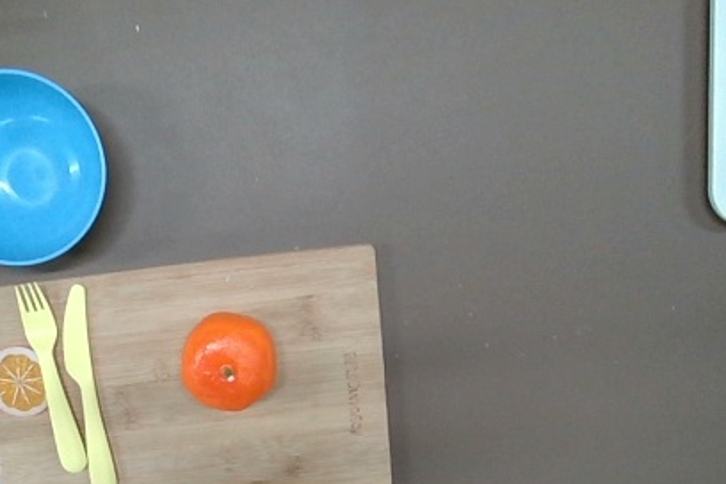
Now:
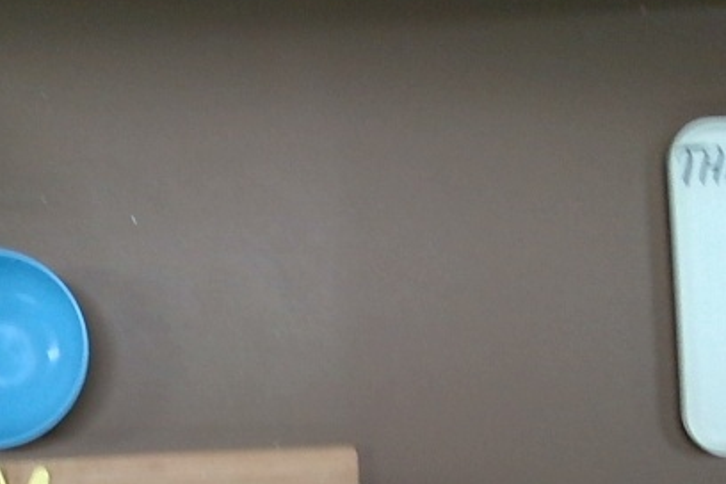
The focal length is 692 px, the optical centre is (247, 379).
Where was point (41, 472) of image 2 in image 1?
[78, 288]
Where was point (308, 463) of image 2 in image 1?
[327, 262]
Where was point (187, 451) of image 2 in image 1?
[212, 259]
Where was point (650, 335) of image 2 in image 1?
[680, 106]
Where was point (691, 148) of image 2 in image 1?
out of view
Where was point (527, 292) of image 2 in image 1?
[548, 70]
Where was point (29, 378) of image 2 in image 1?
[54, 197]
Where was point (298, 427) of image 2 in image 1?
[316, 229]
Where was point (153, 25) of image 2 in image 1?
out of view
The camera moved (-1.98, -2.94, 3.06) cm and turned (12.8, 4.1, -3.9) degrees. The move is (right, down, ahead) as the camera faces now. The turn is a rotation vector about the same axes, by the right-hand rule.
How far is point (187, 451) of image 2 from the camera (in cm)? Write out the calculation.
Same point in image 1: (212, 259)
Lens distortion: small
With the camera's turn undone = (212, 259) rotated by (-12.8, -4.1, 3.9) degrees = (166, 411)
Shift in y = 411 - 451 = -40 px
Pixels from centre = 411 - 379 = 32 px
Depth = (focal length × move down - pixels from centre × move ahead) / shift = (692 × (-2.94) - 32 × 3.06) / (-40) = (-2034.48 - 97.92) / (-40) = -2132.4 / (-40) = 53.3 cm
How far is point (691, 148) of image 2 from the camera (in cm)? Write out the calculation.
Same point in image 1: out of view, so can't triangulate
Depth ≈ 55.1 cm
